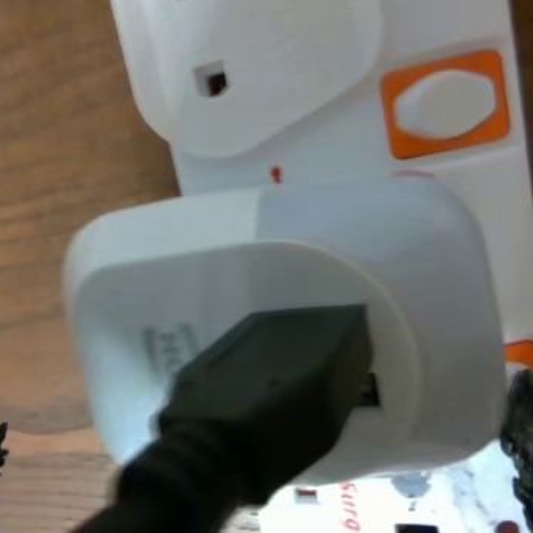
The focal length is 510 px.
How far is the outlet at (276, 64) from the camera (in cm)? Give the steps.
Real size ≈ 4.6 cm
Endpoints: (127, 64), (374, 64)
Size in pixels = 374 - 127 = 247 px
Depth = focal length · real size / size in pixels = 510 · 4.6 / 247 = 9.5 cm
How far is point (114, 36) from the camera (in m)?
0.129
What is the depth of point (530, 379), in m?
0.087
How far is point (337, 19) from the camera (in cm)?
8.4
